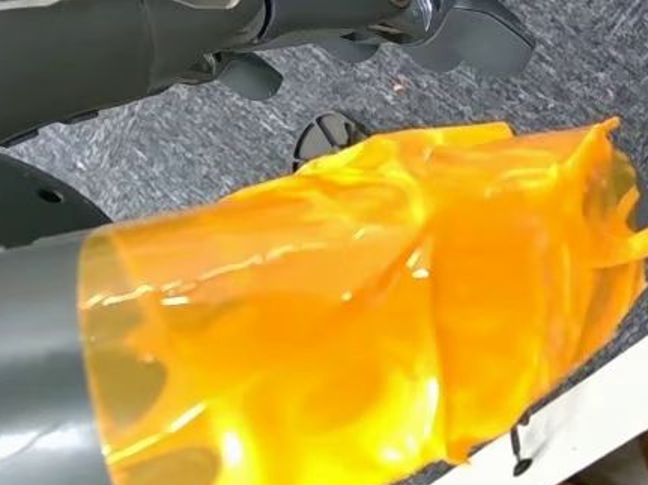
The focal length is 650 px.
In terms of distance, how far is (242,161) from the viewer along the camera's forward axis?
0.79 meters

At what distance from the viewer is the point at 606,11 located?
0.58 metres

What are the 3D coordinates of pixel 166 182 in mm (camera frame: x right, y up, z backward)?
(-203, 78, -849)

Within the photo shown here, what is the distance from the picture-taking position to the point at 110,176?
2.905 feet

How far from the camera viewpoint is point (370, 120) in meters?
0.71

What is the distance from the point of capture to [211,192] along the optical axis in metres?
0.82

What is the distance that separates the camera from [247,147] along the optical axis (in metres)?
0.79

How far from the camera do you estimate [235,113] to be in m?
0.78

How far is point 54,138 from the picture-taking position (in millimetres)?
914

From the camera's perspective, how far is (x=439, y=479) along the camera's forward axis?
750mm
